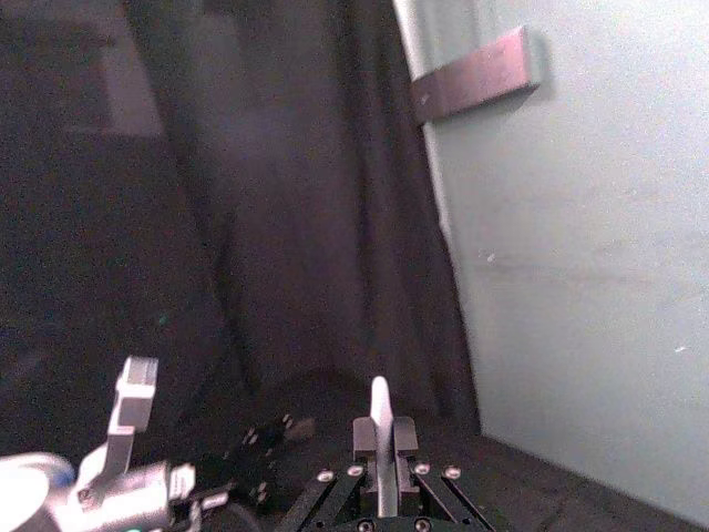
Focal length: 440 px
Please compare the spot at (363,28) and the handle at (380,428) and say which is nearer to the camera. The handle at (380,428)
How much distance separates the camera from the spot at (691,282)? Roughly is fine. 61 cm
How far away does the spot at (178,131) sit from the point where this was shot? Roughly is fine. 76 cm
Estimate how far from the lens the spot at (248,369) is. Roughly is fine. 89 cm
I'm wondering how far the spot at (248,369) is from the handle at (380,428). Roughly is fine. 79 cm
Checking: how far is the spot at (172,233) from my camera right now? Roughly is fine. 78 cm
